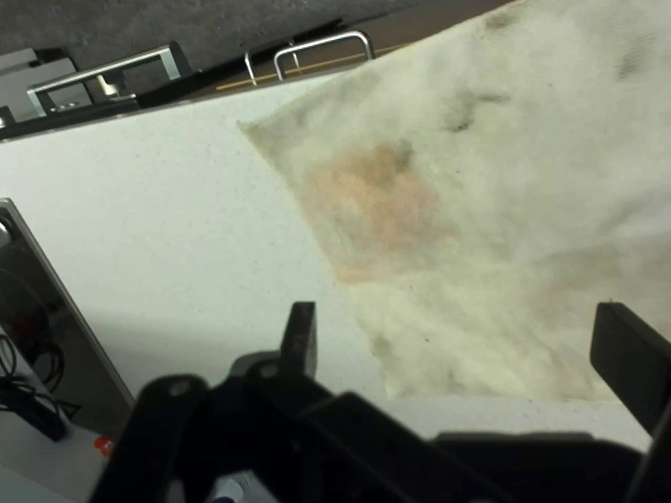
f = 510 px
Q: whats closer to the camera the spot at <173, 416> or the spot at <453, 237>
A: The spot at <173, 416>
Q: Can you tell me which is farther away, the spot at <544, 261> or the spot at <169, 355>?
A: The spot at <169, 355>
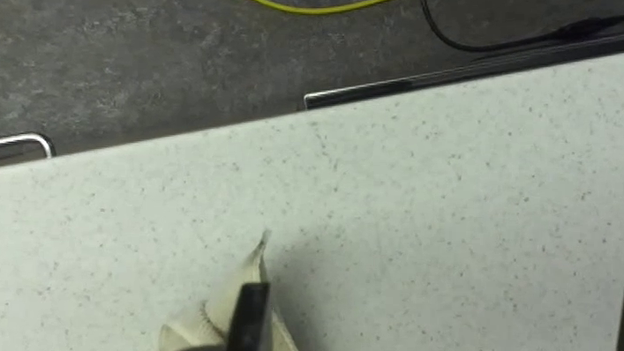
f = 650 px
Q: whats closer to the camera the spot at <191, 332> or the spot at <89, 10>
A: The spot at <191, 332>
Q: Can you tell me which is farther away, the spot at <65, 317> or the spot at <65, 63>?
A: The spot at <65, 63>
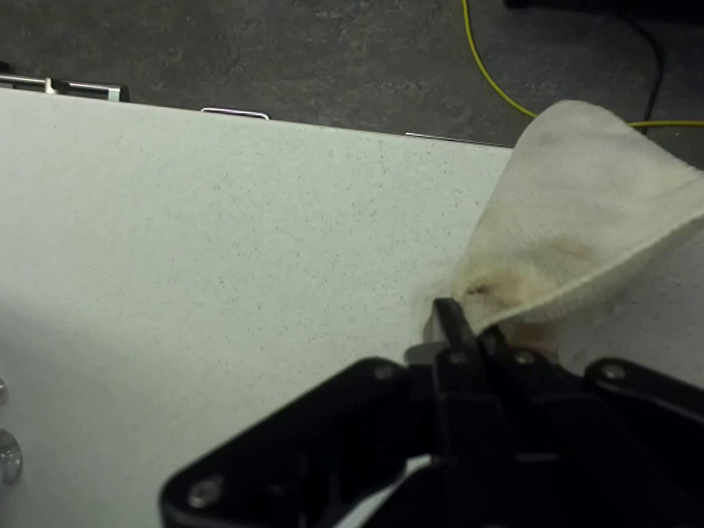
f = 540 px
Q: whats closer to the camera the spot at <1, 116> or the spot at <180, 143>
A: The spot at <180, 143>
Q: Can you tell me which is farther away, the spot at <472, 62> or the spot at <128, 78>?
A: The spot at <128, 78>
